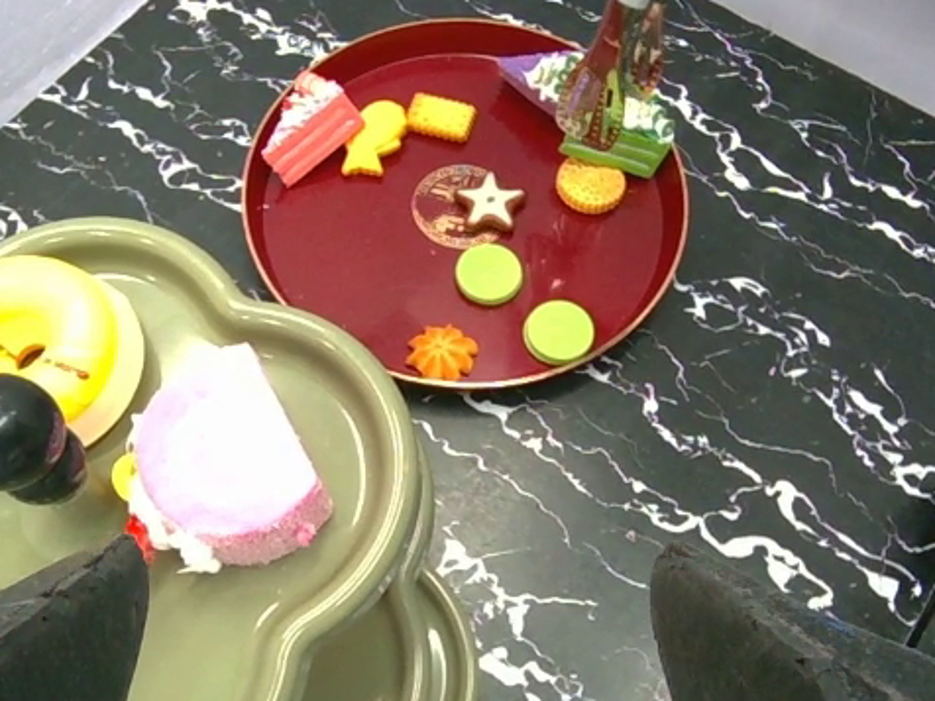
[request] Which way, left or right in the image, would the black knob be shoved if the pink swirl pastry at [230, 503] were pushed straight into it? Answer in JSON.
[reply] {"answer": "left"}
[request] If the black knob is going to bump into the pink swirl pastry by moving sideways, it has to move which way in the picture, left or right? Answer in JSON.
[reply] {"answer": "right"}
